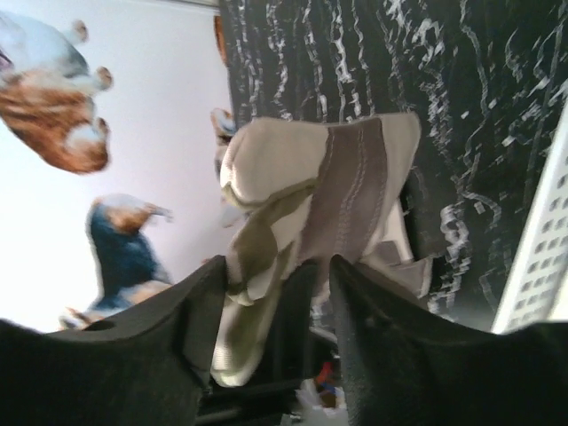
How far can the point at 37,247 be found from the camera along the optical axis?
26.42 inches

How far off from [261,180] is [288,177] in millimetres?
18

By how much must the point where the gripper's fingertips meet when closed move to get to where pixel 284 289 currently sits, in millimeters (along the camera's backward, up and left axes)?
(-70, -26, -2)

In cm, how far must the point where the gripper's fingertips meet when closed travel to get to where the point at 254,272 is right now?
1.1

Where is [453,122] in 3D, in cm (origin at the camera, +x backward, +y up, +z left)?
(-34.0, 9.3, -16.6)

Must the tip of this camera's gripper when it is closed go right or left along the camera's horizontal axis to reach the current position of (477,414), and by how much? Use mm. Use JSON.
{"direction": "right", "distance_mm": 27}

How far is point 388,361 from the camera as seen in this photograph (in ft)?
0.222

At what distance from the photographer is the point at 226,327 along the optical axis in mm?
151

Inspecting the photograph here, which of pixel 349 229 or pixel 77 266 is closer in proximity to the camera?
pixel 349 229

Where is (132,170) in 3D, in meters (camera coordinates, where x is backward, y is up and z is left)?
(-0.762, 0.101, 0.334)

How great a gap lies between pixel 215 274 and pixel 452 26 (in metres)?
0.344

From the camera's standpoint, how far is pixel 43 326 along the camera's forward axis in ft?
2.211

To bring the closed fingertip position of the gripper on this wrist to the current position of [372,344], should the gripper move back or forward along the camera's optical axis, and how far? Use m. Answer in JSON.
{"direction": "back", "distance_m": 0.070}

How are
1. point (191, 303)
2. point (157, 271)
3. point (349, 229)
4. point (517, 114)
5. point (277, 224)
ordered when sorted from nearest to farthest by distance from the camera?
point (191, 303) → point (277, 224) → point (349, 229) → point (517, 114) → point (157, 271)

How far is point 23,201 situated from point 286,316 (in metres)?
0.672

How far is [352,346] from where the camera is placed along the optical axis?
0.100 m

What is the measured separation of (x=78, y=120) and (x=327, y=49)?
53.5 cm

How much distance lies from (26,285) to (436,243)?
727mm

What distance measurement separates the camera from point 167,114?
2.632 feet

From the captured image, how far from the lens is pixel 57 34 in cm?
69.3

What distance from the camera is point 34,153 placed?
0.671 meters

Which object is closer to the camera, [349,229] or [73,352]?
[73,352]

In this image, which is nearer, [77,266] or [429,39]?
[429,39]

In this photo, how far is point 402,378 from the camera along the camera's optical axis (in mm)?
60

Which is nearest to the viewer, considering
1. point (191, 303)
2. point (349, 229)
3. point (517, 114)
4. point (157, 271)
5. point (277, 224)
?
point (191, 303)

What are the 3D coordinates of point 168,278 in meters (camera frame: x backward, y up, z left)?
(-0.798, -0.141, 0.267)

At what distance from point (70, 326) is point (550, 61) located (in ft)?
2.766
